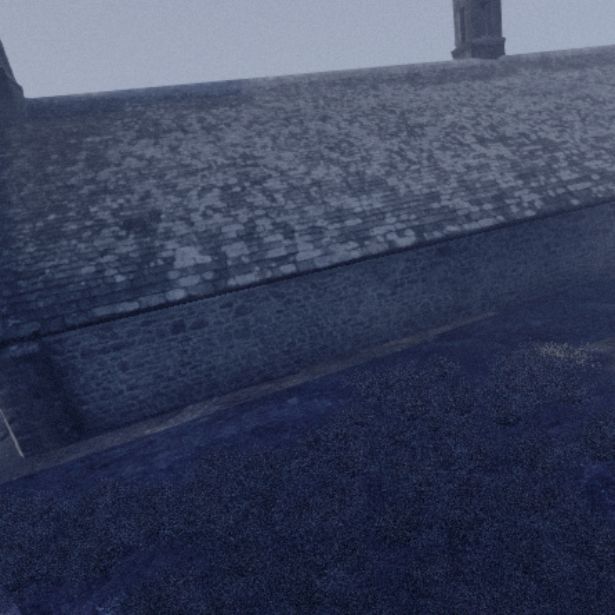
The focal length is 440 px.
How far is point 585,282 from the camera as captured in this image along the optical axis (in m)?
16.2

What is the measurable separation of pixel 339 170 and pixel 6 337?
34.5 ft

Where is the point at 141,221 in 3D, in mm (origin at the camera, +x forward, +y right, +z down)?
(13169, -4595, -2308)

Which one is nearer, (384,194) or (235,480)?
(235,480)

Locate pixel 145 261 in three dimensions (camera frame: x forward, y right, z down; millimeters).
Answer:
(12350, -4253, -1131)

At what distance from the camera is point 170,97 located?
16.8 m

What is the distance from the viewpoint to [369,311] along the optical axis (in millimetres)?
13625

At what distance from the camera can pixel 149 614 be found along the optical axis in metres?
5.38

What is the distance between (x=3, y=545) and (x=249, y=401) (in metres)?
5.84

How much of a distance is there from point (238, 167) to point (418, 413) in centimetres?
995

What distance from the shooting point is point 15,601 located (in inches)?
248

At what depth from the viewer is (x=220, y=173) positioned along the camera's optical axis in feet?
47.9

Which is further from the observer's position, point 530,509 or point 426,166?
point 426,166

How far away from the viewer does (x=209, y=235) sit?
1307 centimetres

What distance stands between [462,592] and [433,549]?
3.01 ft

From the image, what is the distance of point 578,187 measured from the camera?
51.9 ft

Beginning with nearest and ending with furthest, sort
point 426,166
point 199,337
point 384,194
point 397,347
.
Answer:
point 199,337 → point 397,347 → point 384,194 → point 426,166

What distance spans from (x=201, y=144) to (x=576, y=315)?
42.7ft

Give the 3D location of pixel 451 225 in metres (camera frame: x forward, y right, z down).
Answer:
(14.11, 4.59, -2.51)

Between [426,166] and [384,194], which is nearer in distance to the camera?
[384,194]

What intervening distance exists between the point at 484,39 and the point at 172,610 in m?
23.6

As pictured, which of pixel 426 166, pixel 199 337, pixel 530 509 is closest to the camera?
pixel 530 509

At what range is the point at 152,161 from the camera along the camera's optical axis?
14.7 metres
